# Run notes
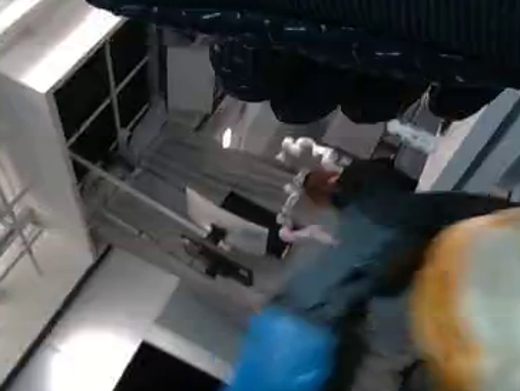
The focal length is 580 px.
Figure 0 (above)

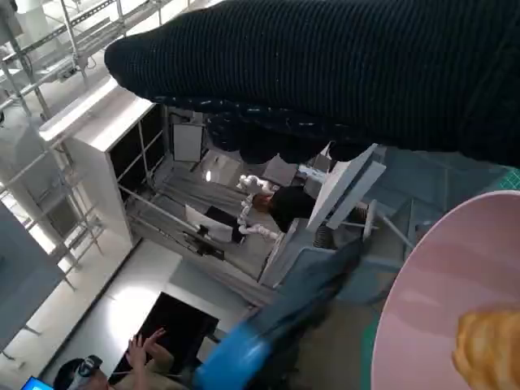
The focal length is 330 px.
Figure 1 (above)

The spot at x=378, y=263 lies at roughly 115 centimeters from the camera.
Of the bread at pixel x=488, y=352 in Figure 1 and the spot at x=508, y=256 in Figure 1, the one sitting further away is the spot at x=508, y=256 in Figure 1.
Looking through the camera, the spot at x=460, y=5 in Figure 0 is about 8 centimeters away.
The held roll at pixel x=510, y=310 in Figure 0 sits 13 centimeters from the camera.
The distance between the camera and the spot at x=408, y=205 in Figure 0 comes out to 16 centimeters.
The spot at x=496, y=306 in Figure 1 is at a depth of 28 centimeters.
